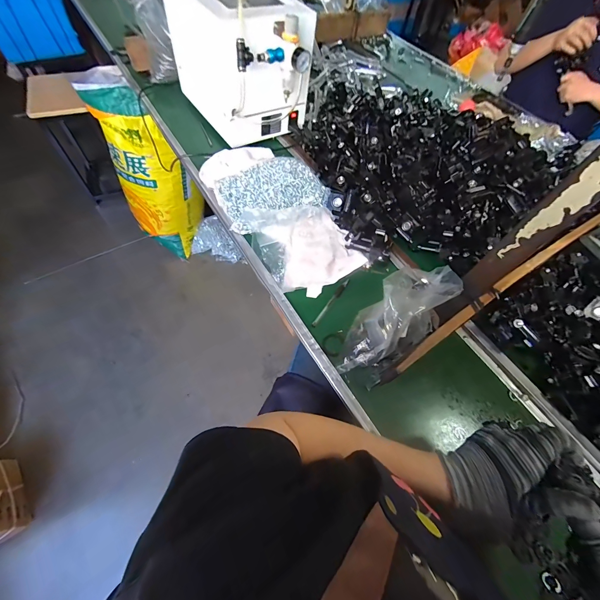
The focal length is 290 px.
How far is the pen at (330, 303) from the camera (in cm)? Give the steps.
Edges: (348, 279), (313, 327)
True size across the line of sight ≈ 11.5 cm
Size in pixels = √((348 - 313)² + (327 - 279)²) = 59 px
Depth = focal length × true size / size in pixels = 290 × 11.5 / 59 = 56.5 cm
